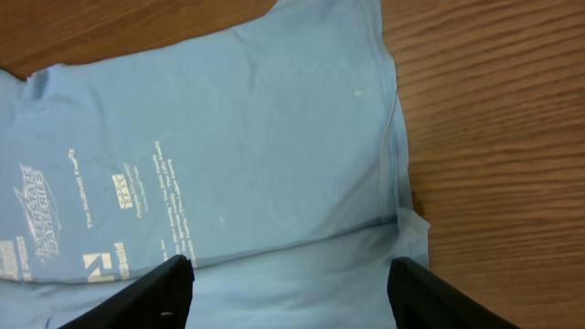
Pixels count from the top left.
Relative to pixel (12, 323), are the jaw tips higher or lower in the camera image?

Higher.

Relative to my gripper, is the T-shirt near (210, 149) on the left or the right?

Left.

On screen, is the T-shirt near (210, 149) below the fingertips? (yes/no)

No.

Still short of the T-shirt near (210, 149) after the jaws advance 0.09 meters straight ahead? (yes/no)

Yes.

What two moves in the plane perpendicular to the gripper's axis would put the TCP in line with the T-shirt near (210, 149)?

0.086 meters left; 0.046 meters down.

